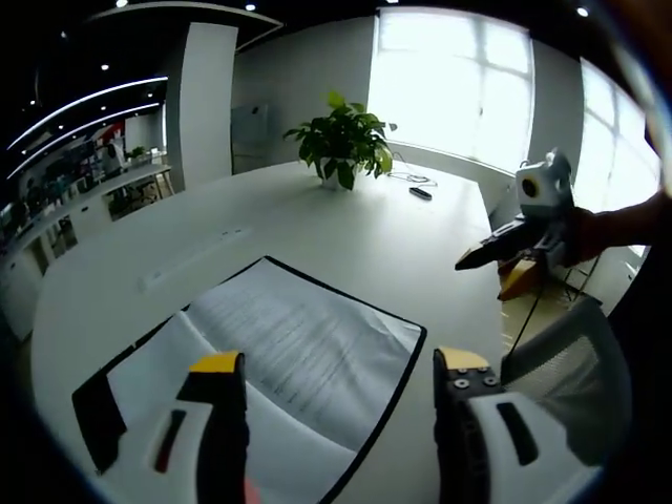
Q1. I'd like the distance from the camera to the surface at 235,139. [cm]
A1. around 290.9 cm

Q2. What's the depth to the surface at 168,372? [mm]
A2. around 181 mm

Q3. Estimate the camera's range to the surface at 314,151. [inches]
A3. around 28.6 in

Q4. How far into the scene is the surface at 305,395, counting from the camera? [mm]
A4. around 193 mm

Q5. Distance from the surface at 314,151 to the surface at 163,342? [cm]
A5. around 71.9 cm

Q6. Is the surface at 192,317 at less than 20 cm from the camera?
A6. no

